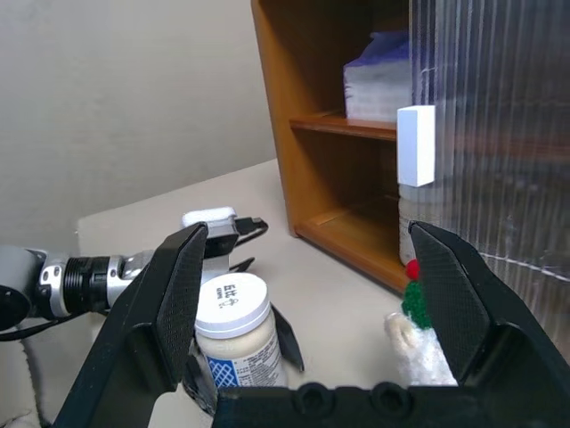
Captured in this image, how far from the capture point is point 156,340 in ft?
0.225

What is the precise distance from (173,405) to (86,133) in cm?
78.3

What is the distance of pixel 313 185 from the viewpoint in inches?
18.97

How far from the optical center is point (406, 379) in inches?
7.93

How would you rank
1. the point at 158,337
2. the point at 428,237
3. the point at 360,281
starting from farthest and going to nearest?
the point at 360,281 → the point at 428,237 → the point at 158,337

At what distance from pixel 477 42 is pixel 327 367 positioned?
268mm

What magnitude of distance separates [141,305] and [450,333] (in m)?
0.070

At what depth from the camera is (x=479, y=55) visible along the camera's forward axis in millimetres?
220

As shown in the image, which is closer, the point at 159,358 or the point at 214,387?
the point at 159,358

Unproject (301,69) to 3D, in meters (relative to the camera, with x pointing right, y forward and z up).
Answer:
(0.026, 0.426, 0.175)

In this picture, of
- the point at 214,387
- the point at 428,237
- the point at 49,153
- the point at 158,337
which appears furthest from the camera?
the point at 49,153

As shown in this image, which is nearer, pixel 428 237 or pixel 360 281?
pixel 428 237

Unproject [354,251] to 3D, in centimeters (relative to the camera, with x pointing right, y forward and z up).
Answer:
(8.6, 40.8, -4.4)

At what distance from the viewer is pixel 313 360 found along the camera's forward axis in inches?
12.17

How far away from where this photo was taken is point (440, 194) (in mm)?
280

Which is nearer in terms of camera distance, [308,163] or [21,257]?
[21,257]

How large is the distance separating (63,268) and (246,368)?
0.657ft

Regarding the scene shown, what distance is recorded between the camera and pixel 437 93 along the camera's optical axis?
25.3 centimetres

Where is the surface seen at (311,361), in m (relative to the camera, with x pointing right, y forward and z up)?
(0.027, 0.309, -0.131)

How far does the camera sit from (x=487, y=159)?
238 mm

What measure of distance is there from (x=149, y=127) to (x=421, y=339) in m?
0.889

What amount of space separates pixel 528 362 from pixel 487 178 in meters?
0.211

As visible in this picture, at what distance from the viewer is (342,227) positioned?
18.49 inches
